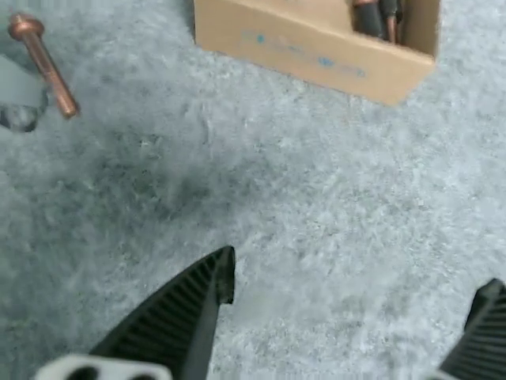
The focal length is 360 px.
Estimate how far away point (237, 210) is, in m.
0.222
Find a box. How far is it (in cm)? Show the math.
Pixel: (306, 39)
Endpoints: (221, 52), (436, 52)
Apparent span = 436 - 221 = 215 px
True span ~ 14.1 cm
Distance = focal length * true span / apparent span = 360 * 14.1 / 215 = 23.6 cm
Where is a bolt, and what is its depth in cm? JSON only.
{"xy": [25, 28], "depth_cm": 22.3}
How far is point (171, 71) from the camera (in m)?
0.243
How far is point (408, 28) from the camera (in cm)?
27.2
